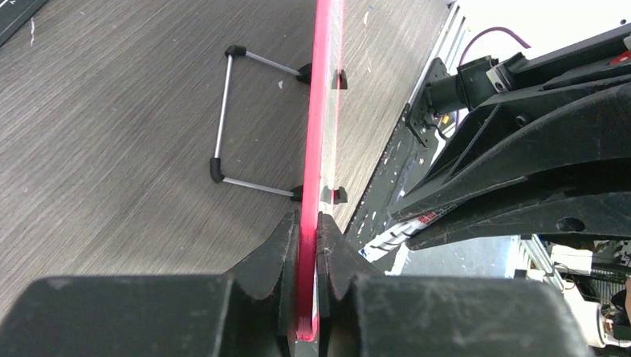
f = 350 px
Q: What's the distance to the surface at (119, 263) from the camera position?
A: around 11.4 inches
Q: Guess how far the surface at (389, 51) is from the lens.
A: around 23.4 inches
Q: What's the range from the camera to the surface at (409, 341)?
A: around 1.2 inches
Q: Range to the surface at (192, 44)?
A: around 14.1 inches
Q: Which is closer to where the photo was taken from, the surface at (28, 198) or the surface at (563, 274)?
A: the surface at (28, 198)
